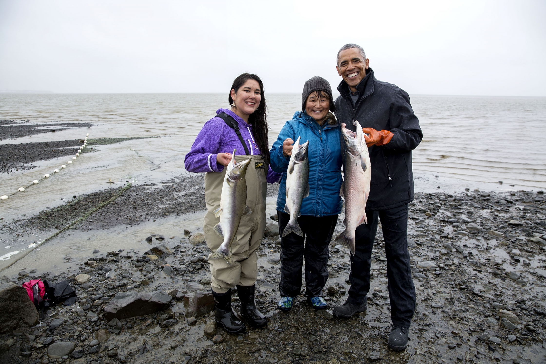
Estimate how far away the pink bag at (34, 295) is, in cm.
397.7
